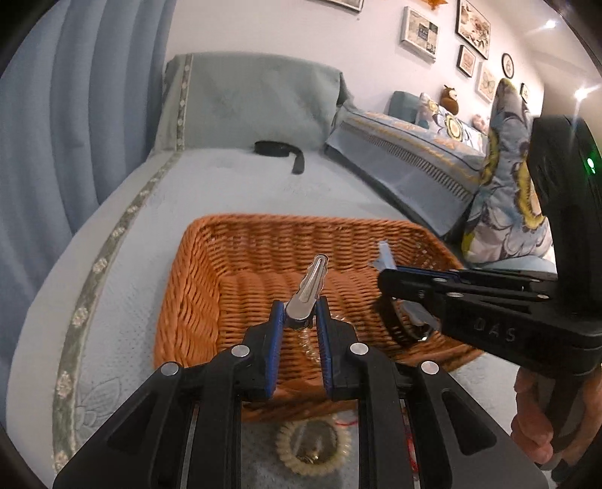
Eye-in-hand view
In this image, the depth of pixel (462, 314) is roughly 3.0 inches.
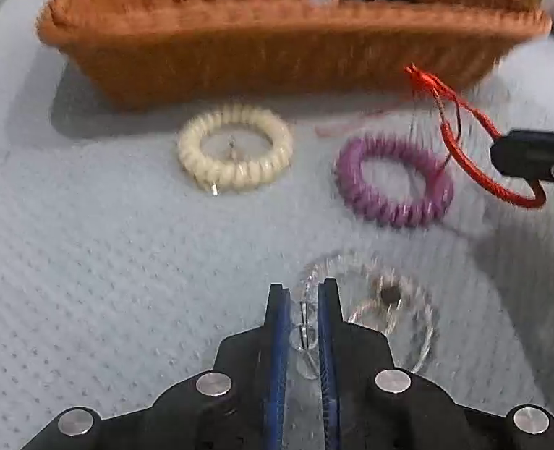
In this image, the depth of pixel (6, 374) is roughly 5.1 inches.
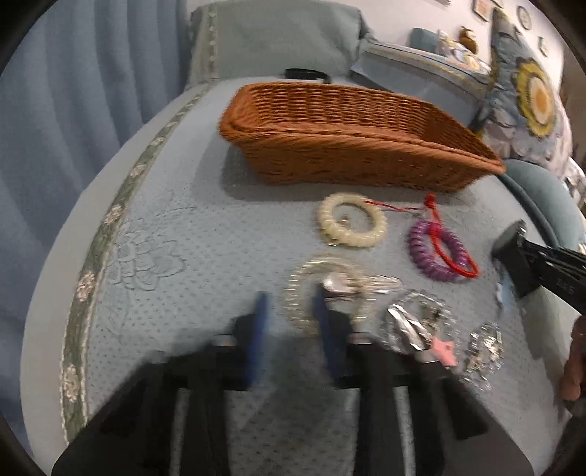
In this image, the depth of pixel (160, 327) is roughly 4.5 inches.
